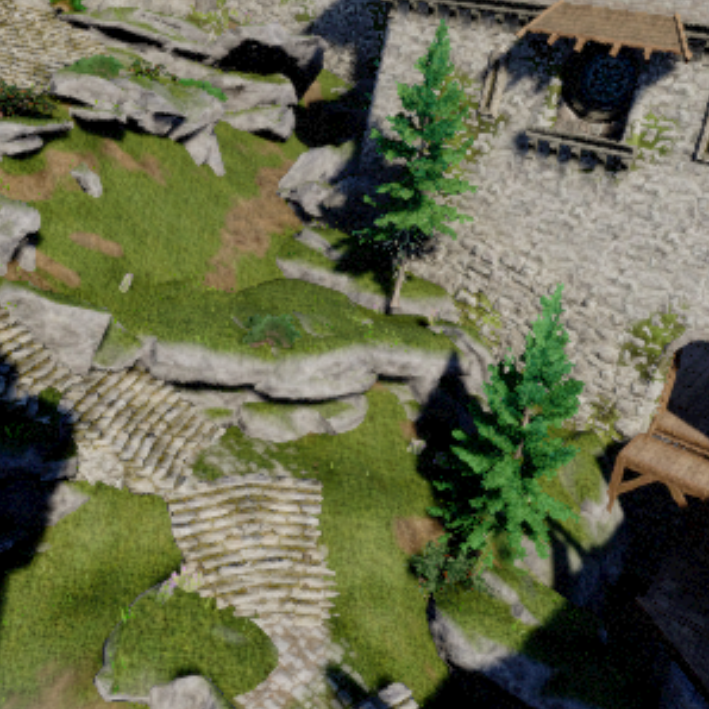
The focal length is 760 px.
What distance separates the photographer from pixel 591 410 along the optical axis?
28.6 meters

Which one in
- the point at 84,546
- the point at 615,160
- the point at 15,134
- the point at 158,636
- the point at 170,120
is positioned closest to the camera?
the point at 158,636

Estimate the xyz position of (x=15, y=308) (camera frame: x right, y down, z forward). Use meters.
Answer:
(-9.54, -1.45, 21.80)

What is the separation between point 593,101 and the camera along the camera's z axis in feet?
90.5

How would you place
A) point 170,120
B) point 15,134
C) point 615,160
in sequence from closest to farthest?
point 15,134
point 615,160
point 170,120

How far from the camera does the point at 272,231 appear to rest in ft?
105

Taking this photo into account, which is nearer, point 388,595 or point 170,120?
point 388,595

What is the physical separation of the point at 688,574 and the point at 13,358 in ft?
65.1

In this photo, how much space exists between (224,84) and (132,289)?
1553 cm

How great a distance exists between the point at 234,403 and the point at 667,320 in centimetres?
1536

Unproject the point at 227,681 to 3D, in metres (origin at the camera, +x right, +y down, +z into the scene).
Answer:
(-2.75, 6.99, 18.03)

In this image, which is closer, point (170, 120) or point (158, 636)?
point (158, 636)

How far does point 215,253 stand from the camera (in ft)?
95.9

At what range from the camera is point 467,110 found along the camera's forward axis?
26892 mm

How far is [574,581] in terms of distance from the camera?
24.3 meters

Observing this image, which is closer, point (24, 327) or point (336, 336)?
point (24, 327)

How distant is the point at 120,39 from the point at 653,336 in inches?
1071

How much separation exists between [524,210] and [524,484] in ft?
37.4

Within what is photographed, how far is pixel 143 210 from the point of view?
91.1 ft

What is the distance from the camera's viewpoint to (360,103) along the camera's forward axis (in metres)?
44.1

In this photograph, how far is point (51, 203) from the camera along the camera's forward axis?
2499cm

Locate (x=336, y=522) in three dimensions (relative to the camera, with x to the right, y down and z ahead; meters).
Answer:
(-0.45, 4.47, 22.02)

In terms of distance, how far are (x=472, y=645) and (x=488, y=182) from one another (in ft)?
56.2
